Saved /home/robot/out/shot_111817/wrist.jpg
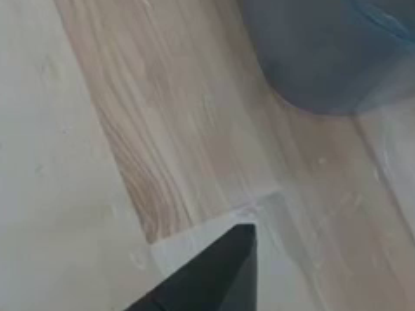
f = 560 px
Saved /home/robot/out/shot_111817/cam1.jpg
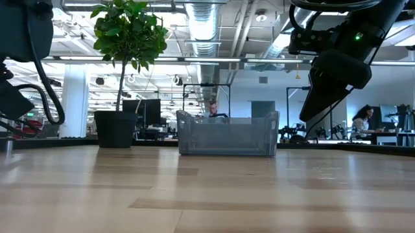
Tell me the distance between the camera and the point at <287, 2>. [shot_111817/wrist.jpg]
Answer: 0.142 metres
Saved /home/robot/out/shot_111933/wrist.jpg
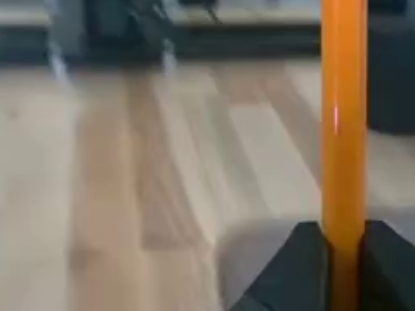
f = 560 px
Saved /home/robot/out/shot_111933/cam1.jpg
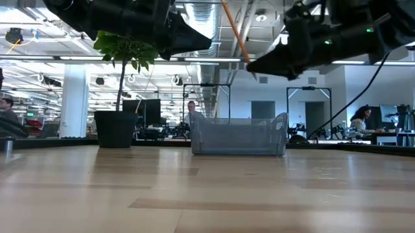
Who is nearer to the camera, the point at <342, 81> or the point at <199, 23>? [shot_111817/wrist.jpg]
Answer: the point at <342, 81>
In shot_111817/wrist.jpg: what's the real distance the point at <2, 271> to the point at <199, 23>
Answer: 0.096 metres
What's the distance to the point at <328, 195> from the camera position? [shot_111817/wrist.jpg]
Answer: 0.181 metres
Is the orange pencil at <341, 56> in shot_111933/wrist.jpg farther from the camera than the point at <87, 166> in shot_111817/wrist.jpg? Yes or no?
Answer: no
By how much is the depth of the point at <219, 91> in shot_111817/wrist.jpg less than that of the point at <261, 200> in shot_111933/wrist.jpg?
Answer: 0.226 metres
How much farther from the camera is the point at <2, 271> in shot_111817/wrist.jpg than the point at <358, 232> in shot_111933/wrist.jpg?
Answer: 0.060 metres
